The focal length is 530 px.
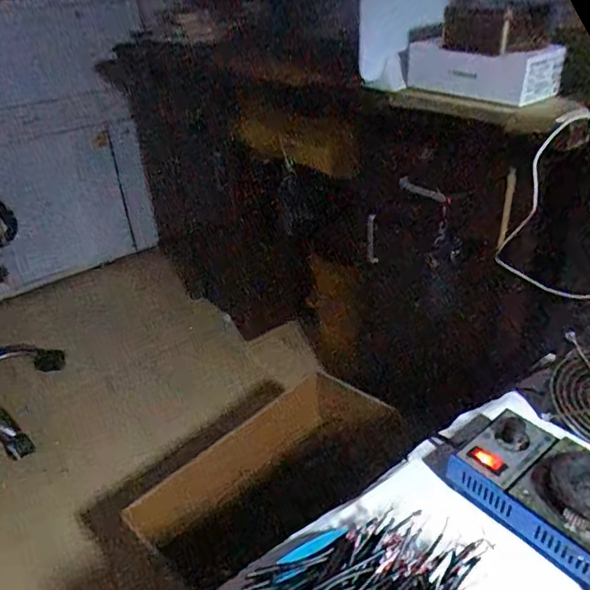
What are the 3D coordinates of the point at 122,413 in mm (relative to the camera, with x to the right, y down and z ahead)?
(-413, 284, 1278)

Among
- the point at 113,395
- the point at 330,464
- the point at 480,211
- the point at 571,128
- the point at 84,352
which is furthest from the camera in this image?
the point at 113,395

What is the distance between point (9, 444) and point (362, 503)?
0.984 m

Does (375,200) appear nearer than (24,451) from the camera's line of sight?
Yes

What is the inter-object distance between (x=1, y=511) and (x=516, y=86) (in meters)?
1.319

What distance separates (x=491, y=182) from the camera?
0.735 metres

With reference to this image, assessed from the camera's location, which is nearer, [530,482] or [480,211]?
[530,482]

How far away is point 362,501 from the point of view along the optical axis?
48.3cm

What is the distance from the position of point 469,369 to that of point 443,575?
56.3 cm

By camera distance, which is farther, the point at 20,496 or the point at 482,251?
the point at 20,496

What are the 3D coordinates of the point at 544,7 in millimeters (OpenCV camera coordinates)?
(283, -326, 606)

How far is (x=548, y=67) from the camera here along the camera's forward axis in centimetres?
63.0

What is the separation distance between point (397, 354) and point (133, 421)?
68.4 centimetres

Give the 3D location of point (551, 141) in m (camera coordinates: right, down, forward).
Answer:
(0.278, -0.167, 0.581)

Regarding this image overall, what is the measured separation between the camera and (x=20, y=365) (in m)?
1.142

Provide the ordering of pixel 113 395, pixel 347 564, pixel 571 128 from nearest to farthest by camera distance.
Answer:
pixel 347 564 → pixel 571 128 → pixel 113 395

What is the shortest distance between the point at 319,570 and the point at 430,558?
8.3 centimetres

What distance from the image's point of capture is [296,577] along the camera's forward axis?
395mm

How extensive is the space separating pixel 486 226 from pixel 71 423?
984mm

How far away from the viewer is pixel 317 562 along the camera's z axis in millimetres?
408

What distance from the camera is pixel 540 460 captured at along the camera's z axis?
1.514 feet

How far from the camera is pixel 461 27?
0.656m

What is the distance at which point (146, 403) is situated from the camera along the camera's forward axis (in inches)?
49.26
